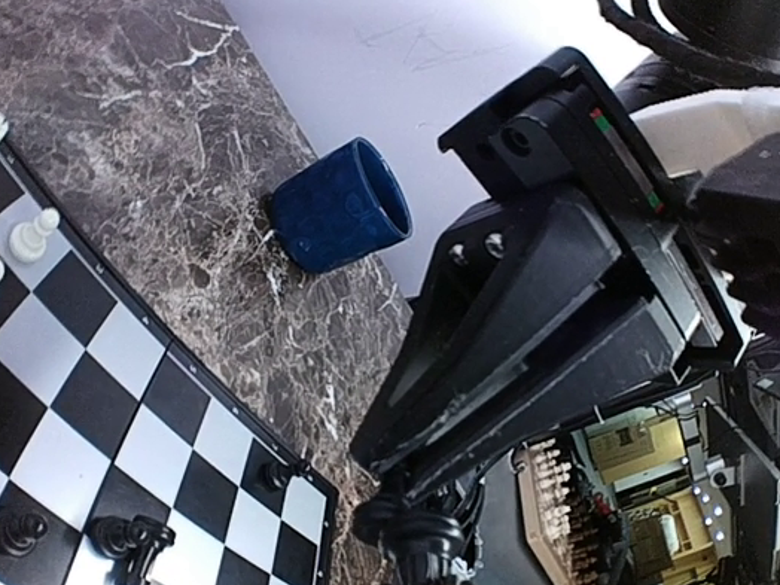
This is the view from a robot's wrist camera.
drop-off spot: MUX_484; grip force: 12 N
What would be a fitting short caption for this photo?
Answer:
Robot gripper above a tabletop game
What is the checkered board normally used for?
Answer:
It is normally used for playing chess or similar board games.
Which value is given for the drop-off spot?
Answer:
The drop-off spot is given as MUX_484.
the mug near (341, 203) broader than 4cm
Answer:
yes
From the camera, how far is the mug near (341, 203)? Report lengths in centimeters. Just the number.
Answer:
35.9
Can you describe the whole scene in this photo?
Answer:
A black robotic gripper reaches over a brown marble-patterned surface with a blue cup on it. A black and white chessboard with a few pieces lies at the left. Beyond the gripper, at the lower right, there is a cluttered background with more small pieces and some lights.
